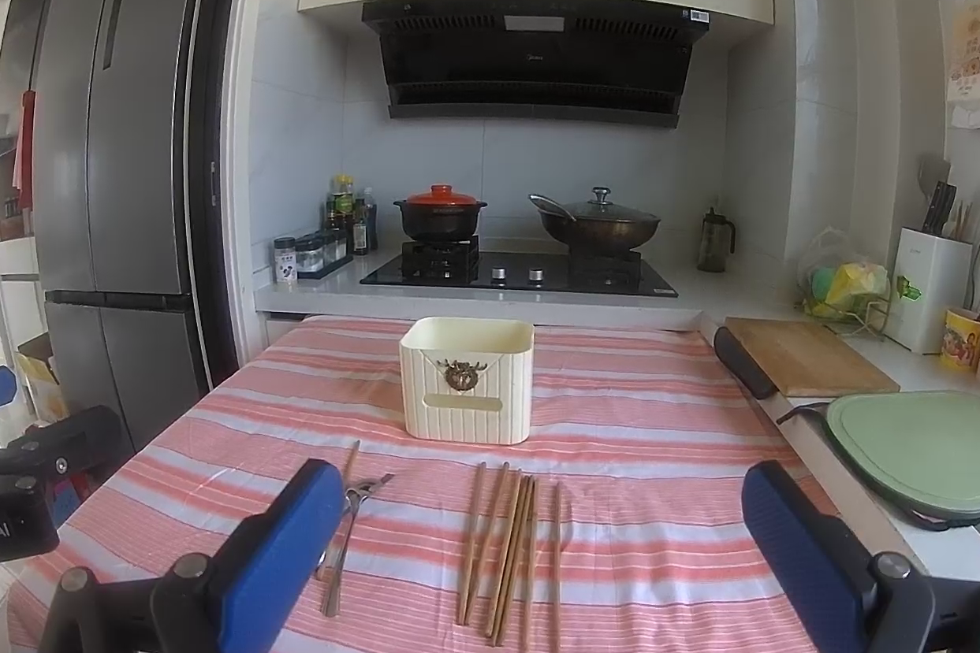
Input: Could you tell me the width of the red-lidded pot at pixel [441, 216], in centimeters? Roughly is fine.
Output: Looks like 21 centimeters.
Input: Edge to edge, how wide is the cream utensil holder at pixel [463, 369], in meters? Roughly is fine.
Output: About 0.16 meters across.
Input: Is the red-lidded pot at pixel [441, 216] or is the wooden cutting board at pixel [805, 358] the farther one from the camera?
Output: The red-lidded pot.
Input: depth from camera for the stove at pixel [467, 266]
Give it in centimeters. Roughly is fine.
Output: 126 centimeters, roughly.
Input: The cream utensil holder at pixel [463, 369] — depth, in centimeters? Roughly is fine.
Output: I'd estimate 57 centimeters.
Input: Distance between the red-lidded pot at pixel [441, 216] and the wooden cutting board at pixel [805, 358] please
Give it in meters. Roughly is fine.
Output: It comes to 0.92 meters.
